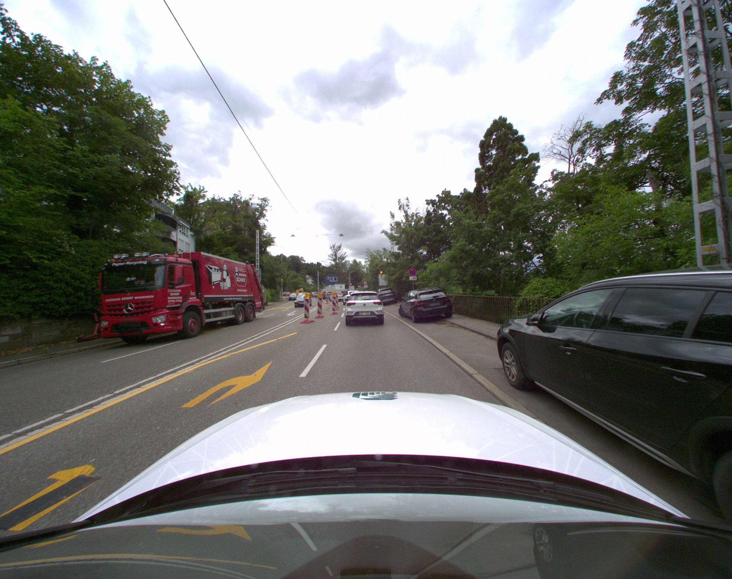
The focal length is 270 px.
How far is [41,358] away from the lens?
27.1ft

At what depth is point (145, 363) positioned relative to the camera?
6651 millimetres

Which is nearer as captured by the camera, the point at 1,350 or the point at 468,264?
the point at 1,350

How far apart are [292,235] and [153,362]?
2810 cm

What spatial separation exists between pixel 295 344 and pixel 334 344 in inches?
48.8

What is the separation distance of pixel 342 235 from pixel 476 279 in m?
21.8

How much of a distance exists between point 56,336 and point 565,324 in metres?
15.5

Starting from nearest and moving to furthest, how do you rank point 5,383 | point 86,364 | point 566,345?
point 566,345 → point 5,383 → point 86,364

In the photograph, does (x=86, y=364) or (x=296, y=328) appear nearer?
(x=86, y=364)

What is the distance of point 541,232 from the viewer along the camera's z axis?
1469 centimetres

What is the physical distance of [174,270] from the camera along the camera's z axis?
11.9m

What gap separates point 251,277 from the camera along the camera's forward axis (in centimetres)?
1690

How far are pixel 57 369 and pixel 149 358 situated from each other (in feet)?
6.23

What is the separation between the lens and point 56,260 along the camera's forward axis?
9.92 metres

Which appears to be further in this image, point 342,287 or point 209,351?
point 342,287

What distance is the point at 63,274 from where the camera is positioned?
10.0 meters

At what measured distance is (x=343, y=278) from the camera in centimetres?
7547

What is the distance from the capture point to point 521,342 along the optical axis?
11.8ft

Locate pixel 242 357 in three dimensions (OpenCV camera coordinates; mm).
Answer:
(-3163, 1688, 6747)

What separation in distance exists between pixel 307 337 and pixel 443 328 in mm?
4880

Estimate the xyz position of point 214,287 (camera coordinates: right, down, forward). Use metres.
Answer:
(-7.23, -0.04, 12.67)

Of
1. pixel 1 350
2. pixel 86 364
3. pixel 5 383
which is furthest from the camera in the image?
pixel 1 350

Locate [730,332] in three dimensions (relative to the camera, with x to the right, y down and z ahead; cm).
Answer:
(199, 24, 152)
